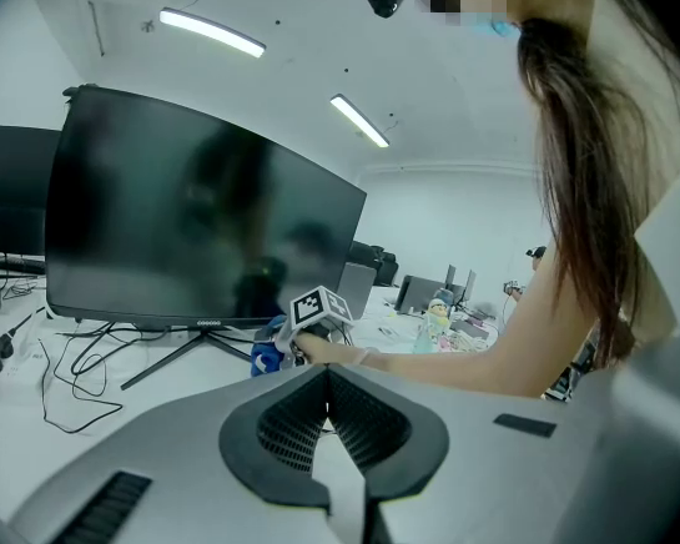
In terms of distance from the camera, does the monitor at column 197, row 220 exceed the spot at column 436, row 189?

Nope.

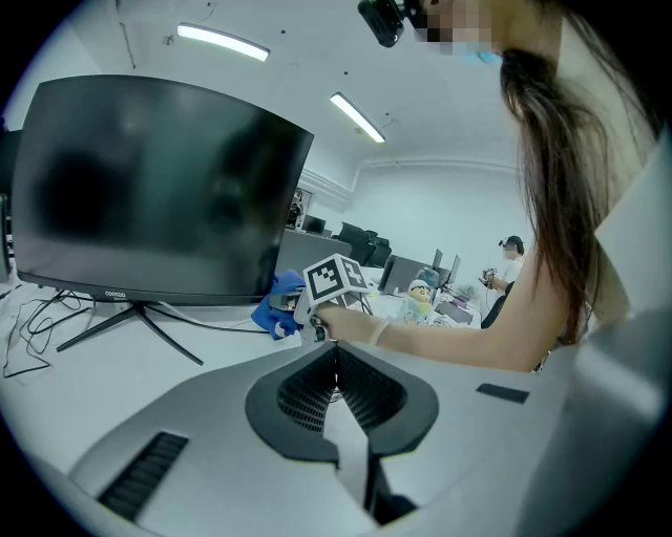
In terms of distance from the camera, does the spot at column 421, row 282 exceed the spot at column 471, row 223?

Nope.

